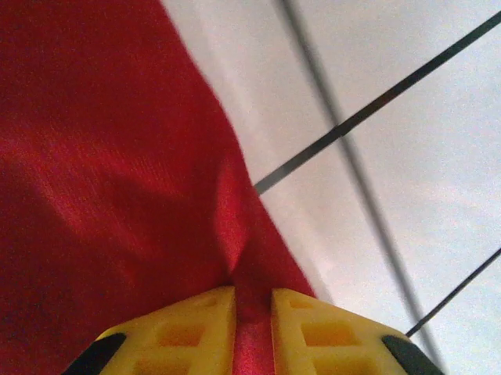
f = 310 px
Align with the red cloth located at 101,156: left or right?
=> left
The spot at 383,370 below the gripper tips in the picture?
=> yes
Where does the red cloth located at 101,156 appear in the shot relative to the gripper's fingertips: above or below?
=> above
